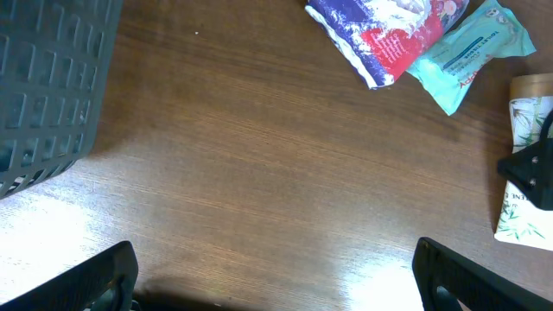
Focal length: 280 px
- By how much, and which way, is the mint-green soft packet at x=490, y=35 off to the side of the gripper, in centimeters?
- right: 23.4 cm
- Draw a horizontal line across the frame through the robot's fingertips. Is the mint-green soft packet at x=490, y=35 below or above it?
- above
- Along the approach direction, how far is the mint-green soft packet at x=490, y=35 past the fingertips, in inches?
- 10.3 in
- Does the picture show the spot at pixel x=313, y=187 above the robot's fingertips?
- yes
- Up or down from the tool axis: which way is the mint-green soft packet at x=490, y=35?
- up
